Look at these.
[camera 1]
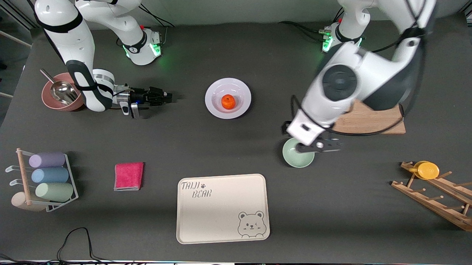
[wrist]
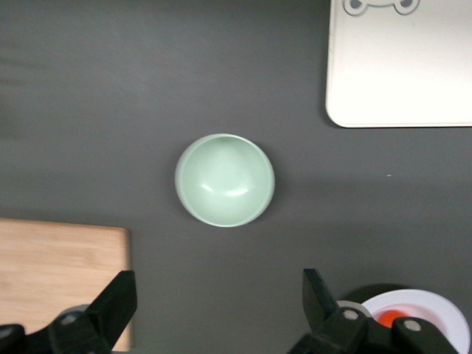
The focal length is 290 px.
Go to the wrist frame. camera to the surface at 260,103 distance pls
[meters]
0.434m
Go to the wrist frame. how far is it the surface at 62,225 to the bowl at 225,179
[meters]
0.284m
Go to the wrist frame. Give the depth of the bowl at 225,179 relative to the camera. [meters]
0.453m
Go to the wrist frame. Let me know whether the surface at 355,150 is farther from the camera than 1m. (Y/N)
N
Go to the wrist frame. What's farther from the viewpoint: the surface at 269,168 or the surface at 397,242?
the surface at 397,242
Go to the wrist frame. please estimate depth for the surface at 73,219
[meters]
0.483m
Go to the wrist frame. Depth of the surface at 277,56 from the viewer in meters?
0.420m
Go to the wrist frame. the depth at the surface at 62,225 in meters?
0.473m
